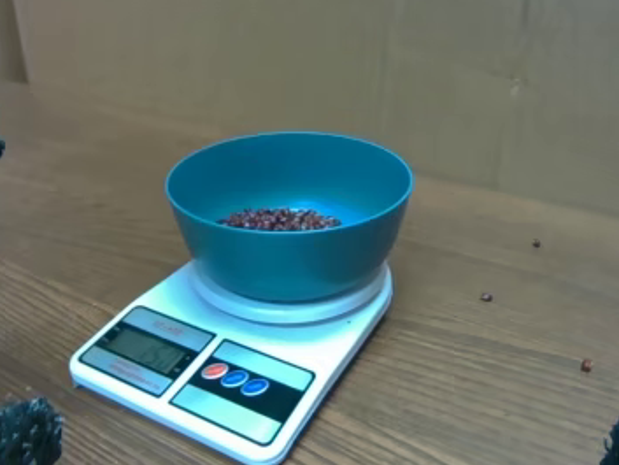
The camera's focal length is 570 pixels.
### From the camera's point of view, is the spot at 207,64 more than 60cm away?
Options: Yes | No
Yes

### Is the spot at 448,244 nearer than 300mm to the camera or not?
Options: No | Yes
No

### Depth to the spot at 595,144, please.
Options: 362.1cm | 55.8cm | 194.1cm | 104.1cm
55.8cm

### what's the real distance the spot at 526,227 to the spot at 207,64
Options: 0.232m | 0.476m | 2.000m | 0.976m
0.476m

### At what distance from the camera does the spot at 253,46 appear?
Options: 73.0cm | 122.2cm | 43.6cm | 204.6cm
73.0cm

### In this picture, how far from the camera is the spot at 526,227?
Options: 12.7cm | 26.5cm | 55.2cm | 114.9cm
55.2cm

